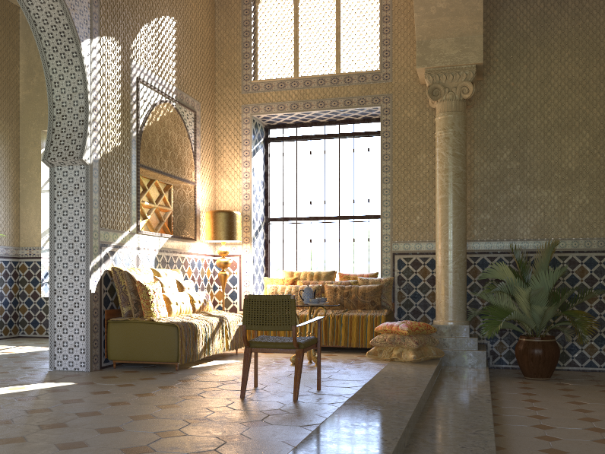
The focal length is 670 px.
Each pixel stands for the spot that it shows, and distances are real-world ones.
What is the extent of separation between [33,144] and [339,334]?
8.96 meters

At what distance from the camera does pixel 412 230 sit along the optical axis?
13803 mm

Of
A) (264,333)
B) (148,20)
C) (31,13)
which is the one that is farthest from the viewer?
(264,333)

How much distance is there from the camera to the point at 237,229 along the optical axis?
1383cm

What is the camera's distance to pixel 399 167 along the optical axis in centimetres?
1398

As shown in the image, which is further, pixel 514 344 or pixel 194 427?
pixel 514 344

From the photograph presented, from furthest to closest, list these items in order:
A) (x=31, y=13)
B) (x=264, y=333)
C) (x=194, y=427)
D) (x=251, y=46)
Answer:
(x=251, y=46)
(x=264, y=333)
(x=31, y=13)
(x=194, y=427)

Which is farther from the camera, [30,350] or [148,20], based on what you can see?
[30,350]

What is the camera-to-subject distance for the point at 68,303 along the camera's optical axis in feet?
33.0

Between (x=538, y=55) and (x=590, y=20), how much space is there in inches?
42.8

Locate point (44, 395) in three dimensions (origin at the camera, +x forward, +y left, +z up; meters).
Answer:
(7.81, 3.06, -2.00)

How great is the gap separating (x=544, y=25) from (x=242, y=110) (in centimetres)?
634

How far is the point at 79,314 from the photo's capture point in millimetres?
9989

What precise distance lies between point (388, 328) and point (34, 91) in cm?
1052

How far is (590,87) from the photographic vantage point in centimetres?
1316

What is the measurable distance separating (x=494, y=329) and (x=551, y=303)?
4.99 ft

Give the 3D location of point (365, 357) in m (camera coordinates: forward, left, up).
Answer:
(11.92, -1.12, -2.33)

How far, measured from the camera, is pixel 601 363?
1270 centimetres

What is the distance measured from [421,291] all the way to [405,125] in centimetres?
342

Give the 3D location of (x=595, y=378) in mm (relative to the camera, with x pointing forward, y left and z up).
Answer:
(11865, -5209, -2689)

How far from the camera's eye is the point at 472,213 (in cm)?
1353

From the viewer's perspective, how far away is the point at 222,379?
9.20 meters
